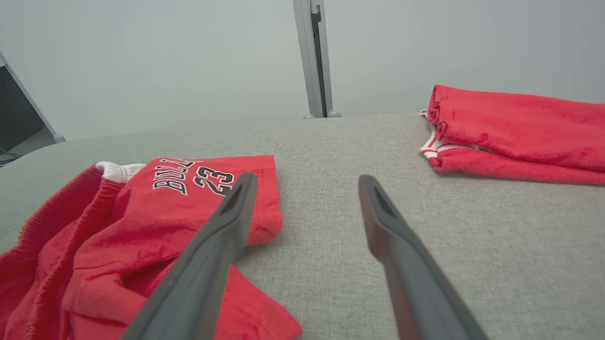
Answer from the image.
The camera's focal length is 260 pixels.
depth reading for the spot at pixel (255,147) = 0.353m.
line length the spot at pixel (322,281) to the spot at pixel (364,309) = 0.032m.
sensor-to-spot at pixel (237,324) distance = 0.141m.
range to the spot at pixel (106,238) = 0.175m.
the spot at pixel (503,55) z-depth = 0.563m.
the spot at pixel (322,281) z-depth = 0.179m.
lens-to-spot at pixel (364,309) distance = 0.160m.
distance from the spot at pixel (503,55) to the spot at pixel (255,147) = 0.607m.
